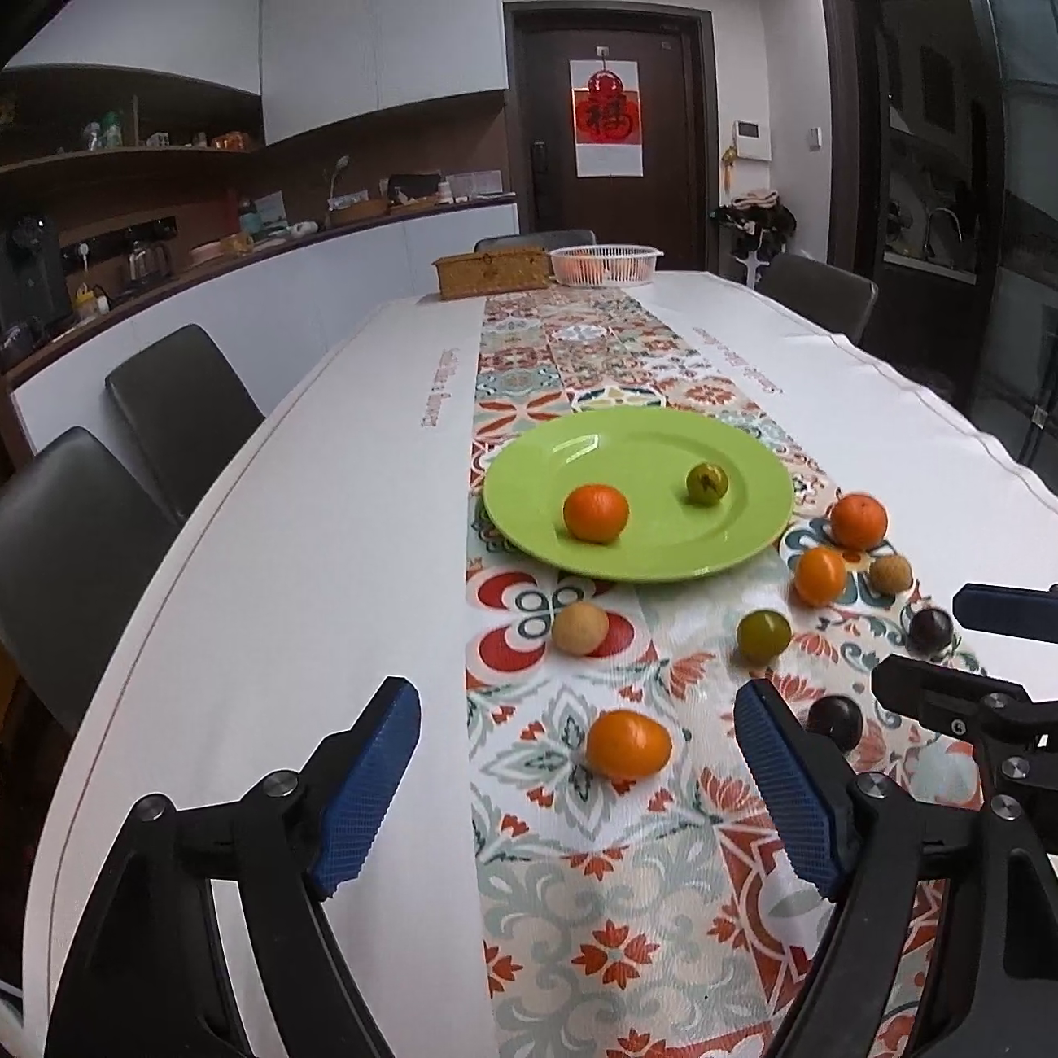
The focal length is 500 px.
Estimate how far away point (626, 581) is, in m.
0.298
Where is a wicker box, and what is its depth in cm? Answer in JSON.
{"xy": [522, 266], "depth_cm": 99.0}
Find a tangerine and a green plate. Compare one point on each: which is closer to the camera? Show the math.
Tangerine: at (593, 509), depth ≈ 29.5 cm
Green plate: at (644, 453), depth ≈ 39.8 cm
Depths: 29.5 < 39.8
Answer: tangerine
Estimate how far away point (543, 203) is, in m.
2.009
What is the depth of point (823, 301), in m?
0.764
